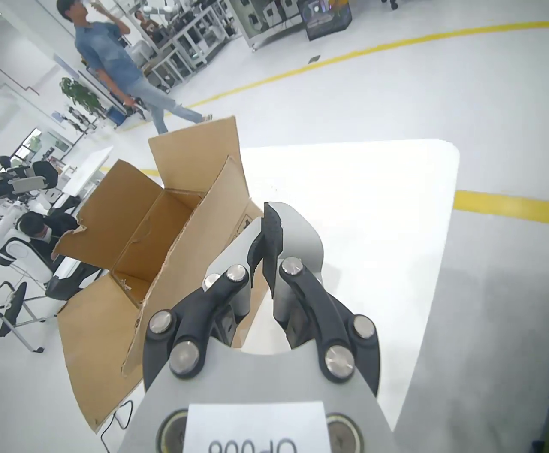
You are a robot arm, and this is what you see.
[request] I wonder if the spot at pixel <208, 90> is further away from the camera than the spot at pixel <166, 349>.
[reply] Yep.
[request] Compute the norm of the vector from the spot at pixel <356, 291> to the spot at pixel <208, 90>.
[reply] 3976mm.
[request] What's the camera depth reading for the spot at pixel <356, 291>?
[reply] 329mm.
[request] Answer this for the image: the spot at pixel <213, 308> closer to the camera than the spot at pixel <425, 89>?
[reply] Yep.
